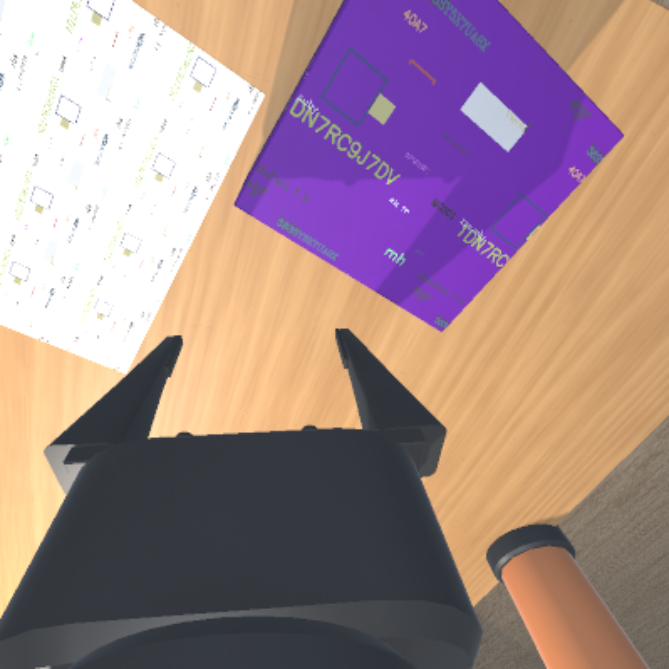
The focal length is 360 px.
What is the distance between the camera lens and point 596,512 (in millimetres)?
1968

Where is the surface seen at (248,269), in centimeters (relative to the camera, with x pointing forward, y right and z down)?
(22.9, -5.8, -4.4)

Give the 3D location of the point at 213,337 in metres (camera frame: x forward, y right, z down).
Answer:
(0.251, -0.089, 0.001)

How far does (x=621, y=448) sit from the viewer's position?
38.5cm

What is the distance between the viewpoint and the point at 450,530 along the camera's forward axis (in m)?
0.420

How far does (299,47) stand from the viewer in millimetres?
172

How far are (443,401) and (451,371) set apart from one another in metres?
0.031

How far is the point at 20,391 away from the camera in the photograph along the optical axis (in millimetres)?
247

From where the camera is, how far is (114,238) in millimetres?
203

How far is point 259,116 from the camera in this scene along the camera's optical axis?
185 mm

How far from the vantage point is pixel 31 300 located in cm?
21.4
